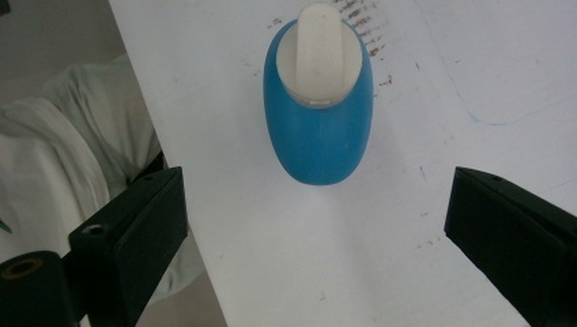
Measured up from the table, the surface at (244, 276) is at 0 centimetres.
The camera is 30 centimetres above the table.
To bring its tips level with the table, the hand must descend 19 centimetres.
